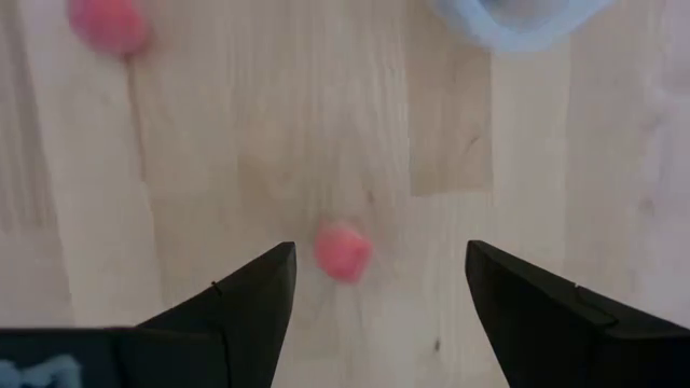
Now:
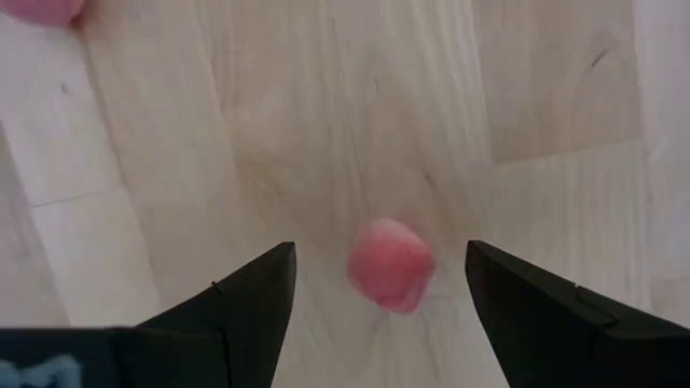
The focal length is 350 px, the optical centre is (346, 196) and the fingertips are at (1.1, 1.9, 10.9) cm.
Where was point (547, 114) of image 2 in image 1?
[444, 167]
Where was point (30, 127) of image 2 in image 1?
[67, 122]
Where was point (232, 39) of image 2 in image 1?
[250, 77]
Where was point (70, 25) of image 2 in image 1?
[121, 55]
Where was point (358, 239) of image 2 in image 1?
[321, 233]
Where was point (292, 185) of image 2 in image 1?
[278, 190]
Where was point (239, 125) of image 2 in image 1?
[246, 141]
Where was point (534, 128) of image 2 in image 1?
[436, 174]
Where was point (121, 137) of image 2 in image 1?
[147, 138]
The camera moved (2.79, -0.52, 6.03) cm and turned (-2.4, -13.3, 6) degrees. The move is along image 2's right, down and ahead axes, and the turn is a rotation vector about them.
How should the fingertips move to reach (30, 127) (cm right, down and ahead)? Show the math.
Match in image 1: (67, 122)
Lens distortion: small
Without the rotation = (67, 122) rotated by (2.4, 13.3, -6) degrees = (174, 140)
Shift in x = 174 - 30 = 144 px
Pixels from centre = 174 - 346 = -172 px
Depth = (focal length · move right - pixels from centre · move ahead) / shift = (350 · 2.79 - (-172) · 6.03) / 144 = (976.5 - (-1037.16)) / 144 = 2013.66 / 144 = 14.0 cm
Right of the camera ≈ -12.8 cm
Down from the camera ≈ -2.8 cm
Offset = (right, down, depth) - fingertips = (-12.8, -2.8, 14.0) - (1.1, 1.9, 10.9) = (-13.9, -4.7, 3.1) cm
Between the fingers? no
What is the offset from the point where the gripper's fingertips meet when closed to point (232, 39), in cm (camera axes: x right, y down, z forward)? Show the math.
Match in image 1: (250, 77)
Lens distortion: small
Without the rotation = (250, 77) rotated by (2.4, 13.3, -6) degrees = (320, 72)
Shift in x = 320 - 232 = 88 px
Pixels from centre = 320 - 346 = -26 px
Depth = (focal length · move right - pixels from centre · move ahead) / shift = (350 · 2.79 - (-26) · 6.03) / 88 = (976.5 - (-156.78)) / 88 = 1133.28 / 88 = 12.9 cm
Right of the camera = (x - centre x) · depth / focal length = (232 - 346) · 12.9 / 350 = -4.2 cm
Down from the camera = (y - centre y) · depth / focal length = (39 - 196) · 12.9 / 350 = -5.8 cm
Offset = (right, down, depth) - fingertips = (-4.2, -5.8, 12.9) - (1.1, 1.9, 10.9) = (-5.3, -7.7, 2.0) cm
Between the fingers? no
